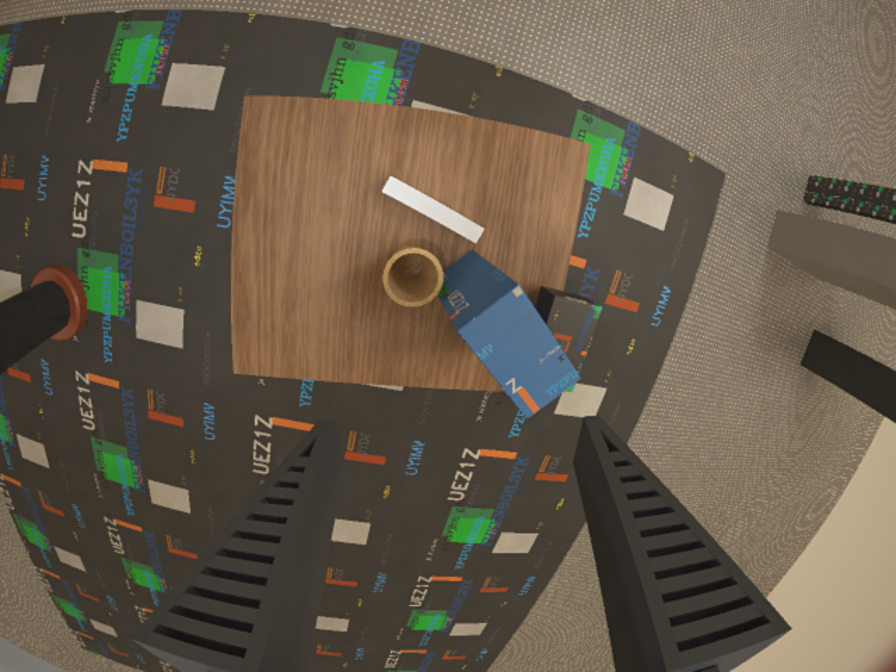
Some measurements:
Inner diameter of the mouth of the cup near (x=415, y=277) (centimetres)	4.4
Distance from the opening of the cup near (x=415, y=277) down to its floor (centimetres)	6.1
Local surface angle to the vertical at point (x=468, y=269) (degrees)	0
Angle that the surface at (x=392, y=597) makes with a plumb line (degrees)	90
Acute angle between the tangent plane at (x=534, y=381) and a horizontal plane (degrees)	0
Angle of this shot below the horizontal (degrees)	67
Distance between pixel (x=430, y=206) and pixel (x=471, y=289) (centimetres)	10.6
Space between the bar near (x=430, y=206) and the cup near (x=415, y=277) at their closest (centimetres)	3.2
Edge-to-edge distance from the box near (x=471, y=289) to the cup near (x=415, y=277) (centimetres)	0.4
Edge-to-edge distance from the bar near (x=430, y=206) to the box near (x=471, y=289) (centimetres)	0.9
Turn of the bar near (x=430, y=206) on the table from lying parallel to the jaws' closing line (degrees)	32
